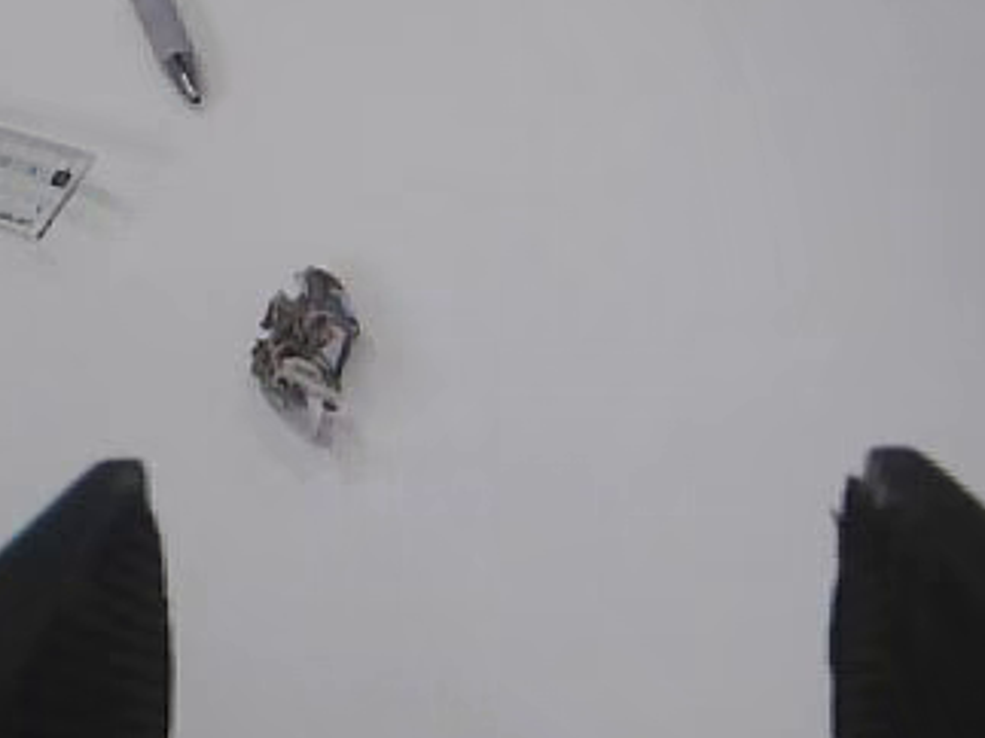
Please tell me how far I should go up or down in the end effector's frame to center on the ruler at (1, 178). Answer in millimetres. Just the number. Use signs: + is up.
-102
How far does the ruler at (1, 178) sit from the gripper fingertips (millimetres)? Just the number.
337
